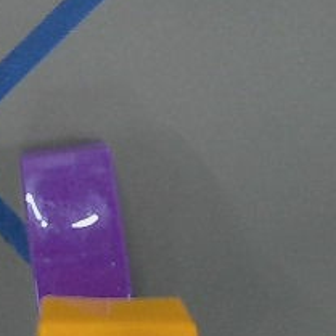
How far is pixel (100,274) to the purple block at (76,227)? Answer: 17 millimeters
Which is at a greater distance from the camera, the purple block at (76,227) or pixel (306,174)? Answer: pixel (306,174)
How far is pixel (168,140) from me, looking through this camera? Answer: 273 millimeters
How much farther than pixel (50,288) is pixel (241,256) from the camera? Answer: 40 millimeters
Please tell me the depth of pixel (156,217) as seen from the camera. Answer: 277 millimeters
